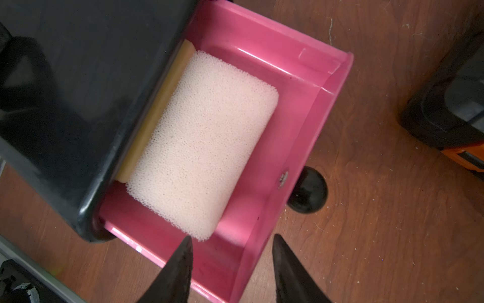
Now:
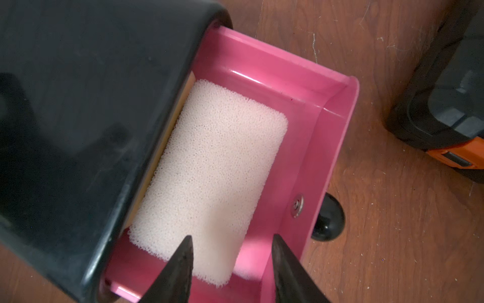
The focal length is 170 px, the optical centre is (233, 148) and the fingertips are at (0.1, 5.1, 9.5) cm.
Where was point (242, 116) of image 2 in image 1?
[235, 87]
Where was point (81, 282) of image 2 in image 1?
[77, 213]
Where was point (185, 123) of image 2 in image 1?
[181, 91]
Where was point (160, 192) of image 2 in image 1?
[156, 153]
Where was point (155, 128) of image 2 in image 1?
[146, 88]
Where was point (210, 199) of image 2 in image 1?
[199, 163]
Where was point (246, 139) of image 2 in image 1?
[237, 109]
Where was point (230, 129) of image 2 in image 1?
[222, 99]
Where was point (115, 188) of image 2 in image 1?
[109, 138]
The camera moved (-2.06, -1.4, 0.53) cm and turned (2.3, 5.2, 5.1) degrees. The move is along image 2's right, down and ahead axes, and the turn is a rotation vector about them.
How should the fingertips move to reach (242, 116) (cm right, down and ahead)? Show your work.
Same point in image 1: (235, 87)
Lens distortion: small
Corrected for the turn = (235, 87) rotated by (-2.3, -5.2, -5.1) degrees = (215, 95)
Shift in x = 215 - 242 = -27 px
Pixels from centre = 215 - 233 = -18 px
Depth = (focal length * move right - pixels from centre * move ahead) / shift = (170 * (-2.06) - (-18) * 0.53) / (-27) = (-350.2 - (-9.54)) / (-27) = -340.66 / (-27) = 12.6 cm
Right of the camera ~ 0.7 cm
Down from the camera ~ -2.2 cm
From the fingertips = (right, down, depth) - fingertips = (0.7, -2.2, 12.6) - (0.1, 5.1, 9.5) = (0.6, -7.3, 3.1) cm
Would the fingertips close on that exact spot? no
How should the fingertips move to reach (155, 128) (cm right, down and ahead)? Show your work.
Same point in image 1: (146, 88)
Lens distortion: small
Corrected for the turn = (146, 88) rotated by (-2.3, -5.2, -5.1) degrees = (122, 102)
Shift in x = 122 - 155 = -33 px
Pixels from centre = 122 - 233 = -111 px
Depth = (focal length * move right - pixels from centre * move ahead) / shift = (170 * (-2.06) - (-111) * 0.53) / (-33) = (-350.2 - (-58.83)) / (-33) = -291.37 / (-33) = 8.8 cm
Right of the camera = (x - centre x) * depth / focal length = (155 - 233) * 8.8 / 170 = -4.0 cm
Down from the camera = (y - centre y) * depth / focal length = (128 - 148) * 8.8 / 170 = -1.0 cm
From the fingertips = (right, down, depth) - fingertips = (-4.0, -1.0, 8.8) - (0.1, 5.1, 9.5) = (-4.1, -6.1, -0.7) cm
Would the fingertips close on that exact spot? no
